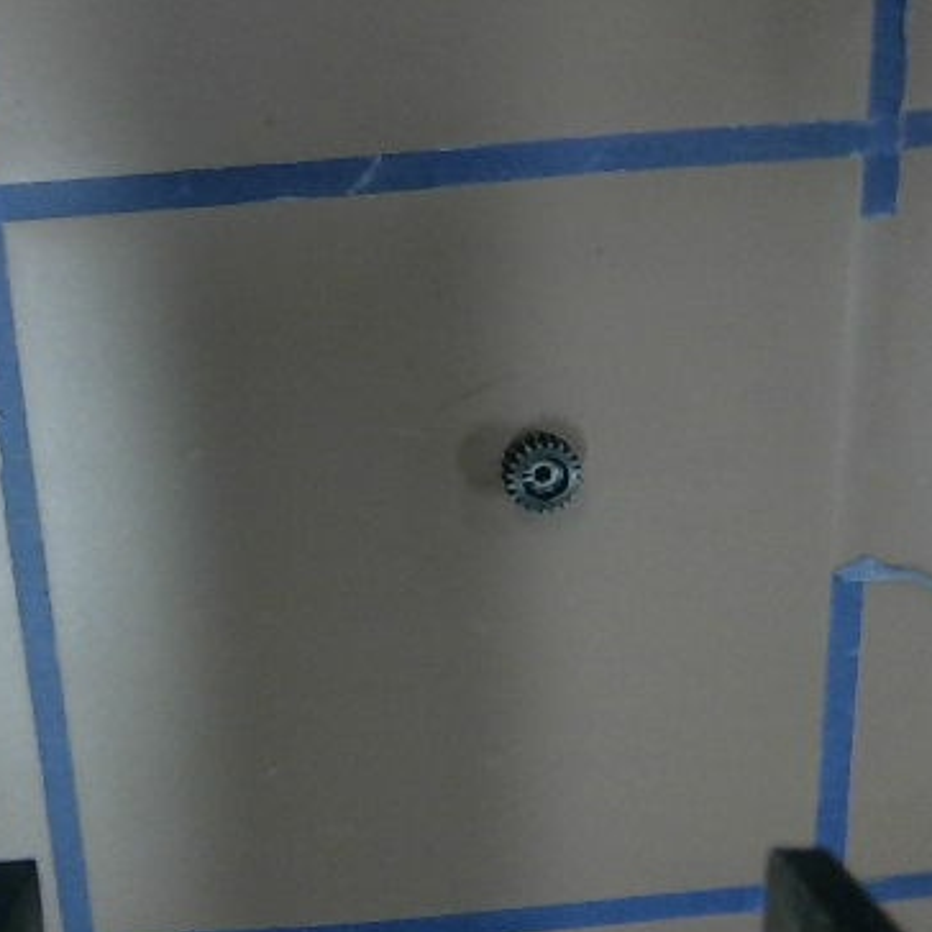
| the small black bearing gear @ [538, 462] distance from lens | 13 inches |
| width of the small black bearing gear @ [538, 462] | 1 inch |
